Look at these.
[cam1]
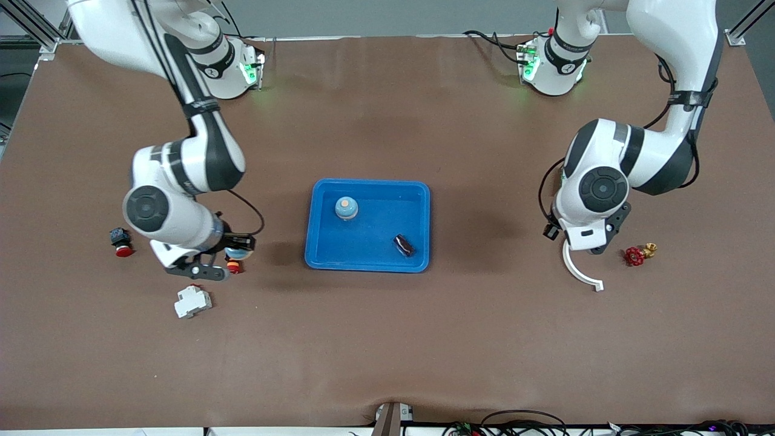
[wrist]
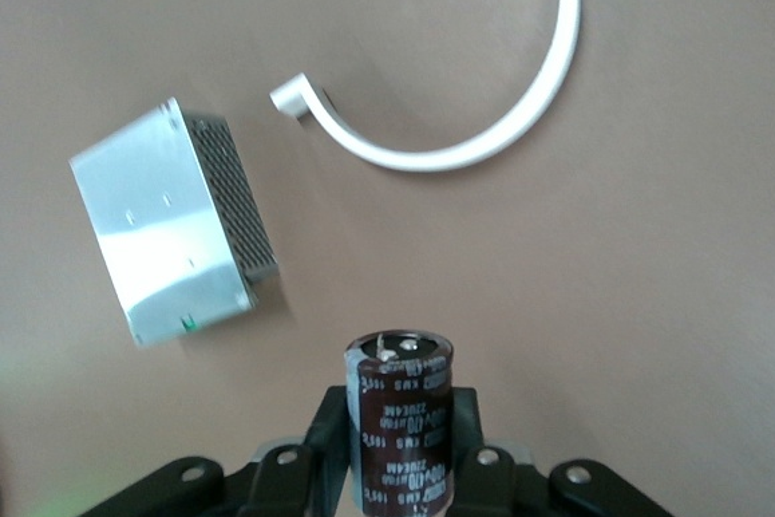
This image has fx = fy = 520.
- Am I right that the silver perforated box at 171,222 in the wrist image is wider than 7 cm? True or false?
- true
